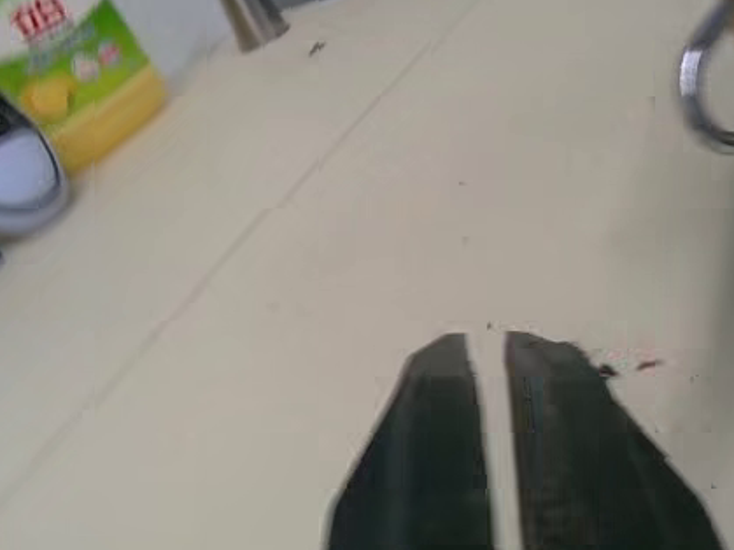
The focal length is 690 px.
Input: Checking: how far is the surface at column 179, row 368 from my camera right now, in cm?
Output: Depth: 27.3 cm.
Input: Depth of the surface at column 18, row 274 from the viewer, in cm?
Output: The camera is 45.7 cm from the surface at column 18, row 274.
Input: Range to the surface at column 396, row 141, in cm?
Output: Depth: 36.0 cm.
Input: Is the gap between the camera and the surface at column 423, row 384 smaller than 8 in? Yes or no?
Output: Yes.
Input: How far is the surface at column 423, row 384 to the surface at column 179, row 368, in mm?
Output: approx 209 mm
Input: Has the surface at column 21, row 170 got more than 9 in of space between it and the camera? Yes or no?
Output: Yes.
